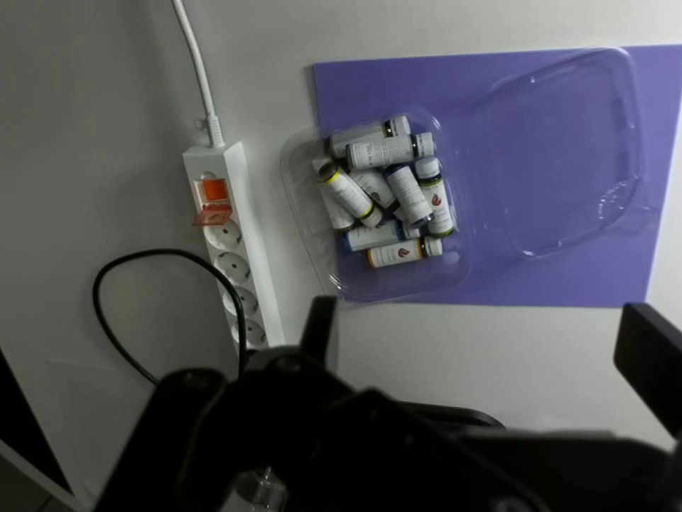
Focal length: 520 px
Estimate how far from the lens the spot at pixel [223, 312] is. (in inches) 26 in.
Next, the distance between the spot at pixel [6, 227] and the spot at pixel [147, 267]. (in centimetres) 18 cm.
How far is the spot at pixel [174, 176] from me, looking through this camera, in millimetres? 585 mm.
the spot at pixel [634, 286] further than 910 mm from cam No.
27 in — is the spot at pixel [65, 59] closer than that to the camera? Yes.
